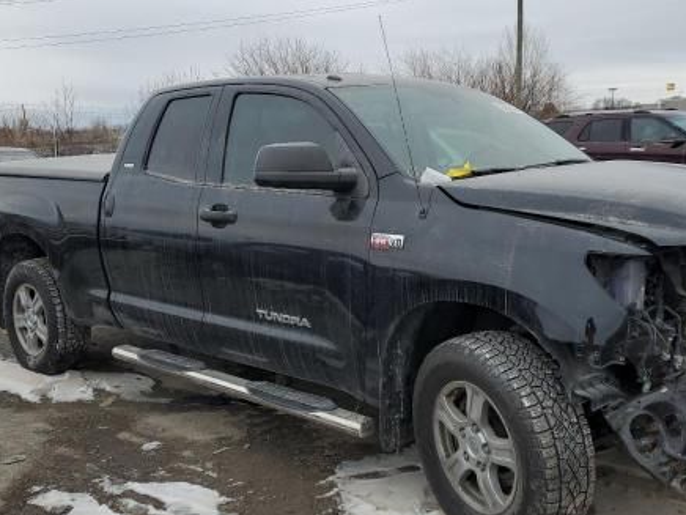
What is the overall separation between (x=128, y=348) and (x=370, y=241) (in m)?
2.21

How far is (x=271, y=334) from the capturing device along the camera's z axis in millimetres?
3954

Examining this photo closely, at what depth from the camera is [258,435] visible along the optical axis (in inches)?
178

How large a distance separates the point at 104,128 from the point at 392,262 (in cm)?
4332

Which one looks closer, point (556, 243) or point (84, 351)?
point (556, 243)

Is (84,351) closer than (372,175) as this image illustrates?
No

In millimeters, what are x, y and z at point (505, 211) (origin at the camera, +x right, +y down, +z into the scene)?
(624, -175, 3084)

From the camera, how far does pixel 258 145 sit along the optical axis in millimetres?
4211

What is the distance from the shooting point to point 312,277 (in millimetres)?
3690

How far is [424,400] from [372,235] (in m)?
0.72

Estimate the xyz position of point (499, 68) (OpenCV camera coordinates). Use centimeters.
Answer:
(619, -747, 3166)

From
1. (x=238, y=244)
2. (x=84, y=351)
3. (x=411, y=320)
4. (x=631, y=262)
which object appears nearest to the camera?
(x=631, y=262)

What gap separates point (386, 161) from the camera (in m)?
3.55

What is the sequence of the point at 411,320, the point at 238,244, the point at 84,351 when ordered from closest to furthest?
the point at 411,320
the point at 238,244
the point at 84,351

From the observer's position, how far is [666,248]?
279 centimetres

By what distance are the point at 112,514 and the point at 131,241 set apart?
1.65m

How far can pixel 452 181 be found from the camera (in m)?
3.36

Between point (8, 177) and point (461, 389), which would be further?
point (8, 177)

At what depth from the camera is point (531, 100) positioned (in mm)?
32036

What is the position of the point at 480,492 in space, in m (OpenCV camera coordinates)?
(0.55, 0.93, 3.23)

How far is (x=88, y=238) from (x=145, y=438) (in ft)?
4.37

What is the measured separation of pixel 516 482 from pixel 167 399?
286cm

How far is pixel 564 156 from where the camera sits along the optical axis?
417cm
